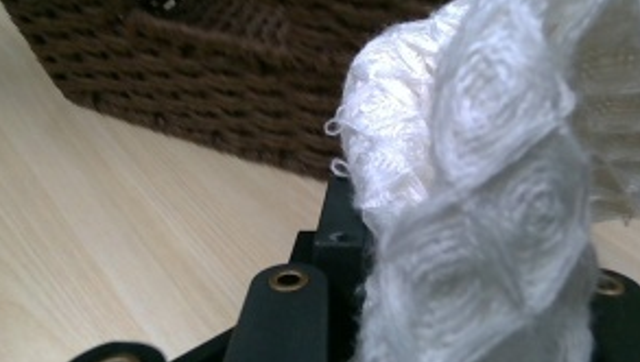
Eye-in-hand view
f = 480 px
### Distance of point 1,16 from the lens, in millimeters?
Point 1,16 sits about 373 mm away.

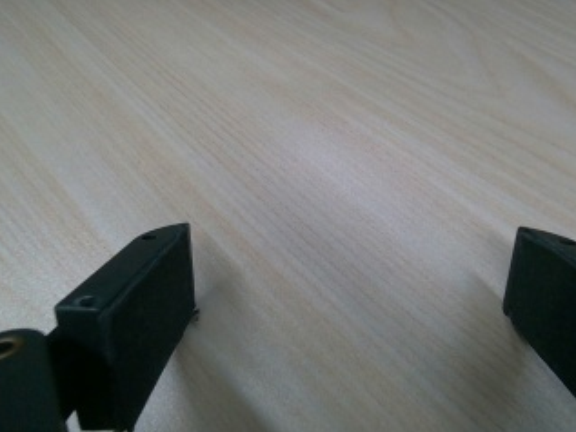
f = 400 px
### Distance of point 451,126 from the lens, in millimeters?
Point 451,126 sits about 127 mm away.

